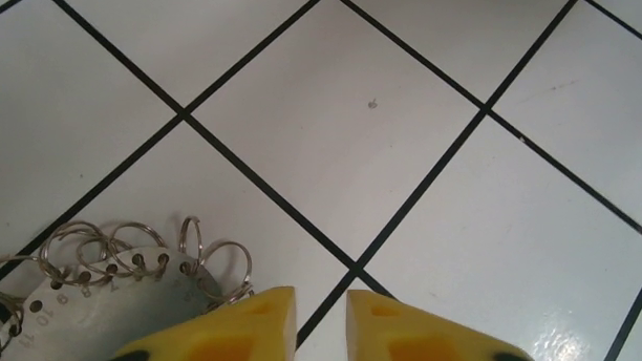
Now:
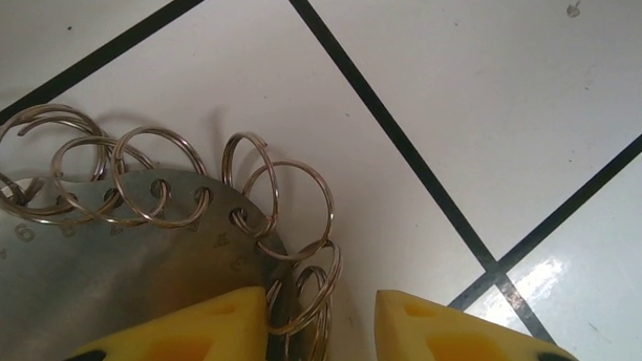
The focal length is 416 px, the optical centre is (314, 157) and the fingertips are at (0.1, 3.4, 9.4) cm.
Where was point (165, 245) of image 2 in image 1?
[142, 292]
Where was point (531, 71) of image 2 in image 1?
[354, 144]
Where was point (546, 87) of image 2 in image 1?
[365, 151]
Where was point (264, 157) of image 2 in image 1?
[197, 227]
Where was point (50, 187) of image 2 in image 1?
[77, 269]
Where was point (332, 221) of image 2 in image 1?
[250, 268]
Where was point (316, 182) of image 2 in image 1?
[241, 249]
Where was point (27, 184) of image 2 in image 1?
[63, 270]
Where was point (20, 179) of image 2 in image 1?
[59, 267]
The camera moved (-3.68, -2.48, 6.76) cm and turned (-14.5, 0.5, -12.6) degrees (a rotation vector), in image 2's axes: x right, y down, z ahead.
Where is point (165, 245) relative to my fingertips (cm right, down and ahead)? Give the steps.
In image 1: (142, 292)
Lens distortion: small
Without the rotation = (142, 292) rotated by (14.5, -0.5, 12.6) degrees = (131, 144)
Disparity in y = 144 − 245 = -101 px
Pixels from centre = 144 − 157 = -13 px
Depth = (focal length × move down − pixels from centre × move ahead) / disparity = (416 × (-2.48) − (-13) × 6.76) / (-101) = (-1031.68 − (-87.88)) / (-101) = -943.8 / (-101) = 9.3 cm
Right of the camera = (x − centre x) × depth / focal length = (165 − 314) × 9.3 / 416 = -3.3 cm
Down from the camera = (y − centre y) × depth / focal length = (245 − 157) × 9.3 / 416 = 2.0 cm
Offset = (right, down, depth) − fingertips = (-3.3, 2.0, 9.3) − (0.1, 3.4, 9.4) = (-3.4, -1.4, -0.1) cm
Between the fingers? maybe
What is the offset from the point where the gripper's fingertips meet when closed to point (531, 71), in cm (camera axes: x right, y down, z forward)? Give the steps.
In image 1: (354, 144)
Lens distortion: small
Without the rotation = (354, 144) rotated by (14.5, -0.5, 12.6) degrees = (366, 46)
Disparity in x = 366 − 531 = -165 px
Pixels from centre = 366 − 314 = 52 px
Depth = (focal length × move right − pixels from centre × move ahead) / disparity = (416 × (-3.68) − 52 × 6.76) / (-165) = (-1530.88 − 351.52) / (-165) = -1882.4 / (-165) = 11.4 cm
Right of the camera = (x − centre x) × depth / focal length = (531 − 314) × 11.4 / 416 = 5.9 cm
Down from the camera = (y − centre y) × depth / focal length = (71 − 157) × 11.4 / 416 = -2.4 cm
Offset = (right, down, depth) − fingertips = (5.9, -2.4, 11.4) − (0.1, 3.4, 9.4) = (5.8, -5.8, 2.0) cm
Between the fingers? no
